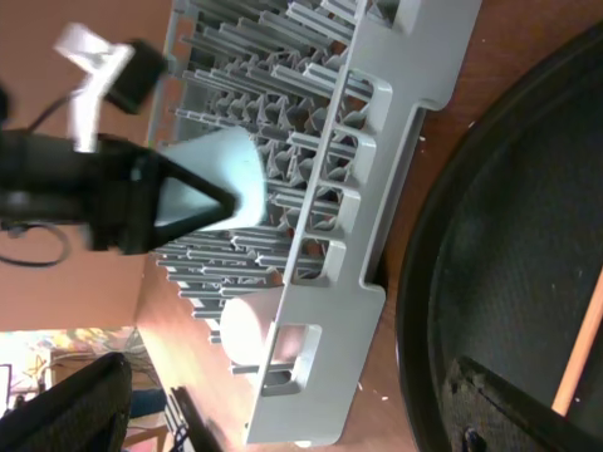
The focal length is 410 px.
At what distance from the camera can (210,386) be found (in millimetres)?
608

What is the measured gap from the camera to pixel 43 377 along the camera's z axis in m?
2.317

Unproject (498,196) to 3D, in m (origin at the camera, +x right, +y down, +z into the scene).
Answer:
(0.133, -0.020, 0.280)

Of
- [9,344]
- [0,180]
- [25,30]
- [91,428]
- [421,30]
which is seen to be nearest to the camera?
[91,428]

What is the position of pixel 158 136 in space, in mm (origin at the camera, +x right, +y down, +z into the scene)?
(-241, -152, 679)

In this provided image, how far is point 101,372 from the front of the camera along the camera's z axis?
0.080m

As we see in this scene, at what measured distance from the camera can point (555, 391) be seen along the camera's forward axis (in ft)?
0.784

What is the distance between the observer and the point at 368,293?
34.0 centimetres

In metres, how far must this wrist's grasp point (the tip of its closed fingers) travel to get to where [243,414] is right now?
0.483

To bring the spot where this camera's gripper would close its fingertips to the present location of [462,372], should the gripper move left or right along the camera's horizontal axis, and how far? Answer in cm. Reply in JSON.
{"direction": "right", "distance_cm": 3.8}

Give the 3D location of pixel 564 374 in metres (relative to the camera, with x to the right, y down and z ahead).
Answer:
(0.147, 0.083, 0.233)

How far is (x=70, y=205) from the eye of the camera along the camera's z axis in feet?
0.801

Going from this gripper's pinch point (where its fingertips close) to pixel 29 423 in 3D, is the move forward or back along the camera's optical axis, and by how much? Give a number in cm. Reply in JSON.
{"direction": "back", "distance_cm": 3.5}

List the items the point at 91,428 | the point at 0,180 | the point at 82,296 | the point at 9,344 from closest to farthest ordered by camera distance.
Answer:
the point at 91,428, the point at 0,180, the point at 82,296, the point at 9,344

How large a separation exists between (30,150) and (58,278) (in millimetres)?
748

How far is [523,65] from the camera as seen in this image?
0.280 m

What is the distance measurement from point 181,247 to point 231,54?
1.026ft

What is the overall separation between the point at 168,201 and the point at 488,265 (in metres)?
0.217

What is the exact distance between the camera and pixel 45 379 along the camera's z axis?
2.312 meters

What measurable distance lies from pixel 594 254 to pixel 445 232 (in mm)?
96

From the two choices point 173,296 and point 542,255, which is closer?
point 542,255

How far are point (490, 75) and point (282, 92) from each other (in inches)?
10.14

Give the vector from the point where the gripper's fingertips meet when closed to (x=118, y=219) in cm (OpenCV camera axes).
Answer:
(-10.6, -3.9, 14.6)

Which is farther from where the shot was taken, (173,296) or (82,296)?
(82,296)

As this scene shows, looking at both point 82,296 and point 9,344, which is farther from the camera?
point 9,344

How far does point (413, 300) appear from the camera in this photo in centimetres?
31.4

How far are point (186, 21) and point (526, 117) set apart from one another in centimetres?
56.1
